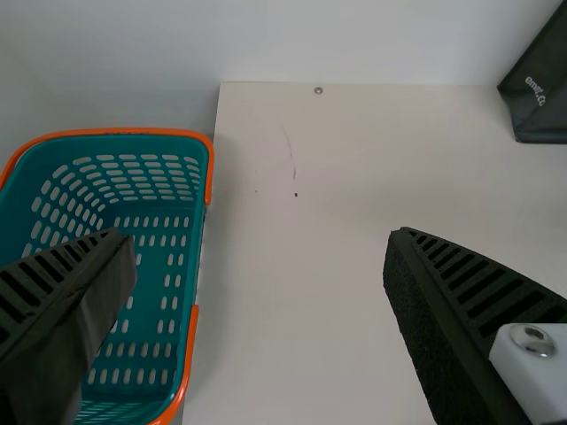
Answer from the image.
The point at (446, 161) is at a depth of 53.1 cm.
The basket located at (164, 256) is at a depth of 60.2 cm.
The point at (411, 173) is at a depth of 52.0 cm.
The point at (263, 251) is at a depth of 46.3 cm.
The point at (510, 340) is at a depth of 6.3 cm.
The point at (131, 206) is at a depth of 63.9 cm.
